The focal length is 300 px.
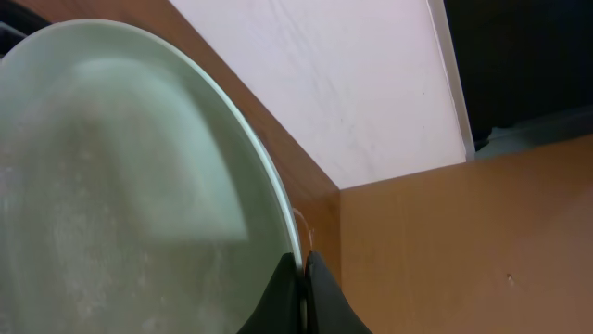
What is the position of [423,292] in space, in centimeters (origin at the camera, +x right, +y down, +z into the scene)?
(29.6, 28.9, 68.0)

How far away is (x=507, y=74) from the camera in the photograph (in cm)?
60.3

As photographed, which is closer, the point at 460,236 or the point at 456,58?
the point at 456,58

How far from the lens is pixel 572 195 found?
0.632m

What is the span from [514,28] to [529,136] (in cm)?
31.2

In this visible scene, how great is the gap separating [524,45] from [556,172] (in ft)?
1.010

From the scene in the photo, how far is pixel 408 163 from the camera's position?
0.803m

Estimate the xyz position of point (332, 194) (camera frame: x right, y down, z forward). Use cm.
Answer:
(11.1, 8.3, 87.1)

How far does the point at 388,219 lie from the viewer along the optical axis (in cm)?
80.2

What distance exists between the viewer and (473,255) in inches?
26.19

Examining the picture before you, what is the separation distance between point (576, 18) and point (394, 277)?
0.615 meters

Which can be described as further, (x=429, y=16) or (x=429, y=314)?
(x=429, y=314)

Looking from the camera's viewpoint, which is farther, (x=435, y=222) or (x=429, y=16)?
(x=435, y=222)

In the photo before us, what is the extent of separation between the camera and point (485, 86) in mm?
630

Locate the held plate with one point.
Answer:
[120, 186]

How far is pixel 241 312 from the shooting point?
10.8 cm

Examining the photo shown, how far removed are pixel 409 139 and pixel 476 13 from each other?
29.4cm

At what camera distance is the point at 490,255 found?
0.650 meters
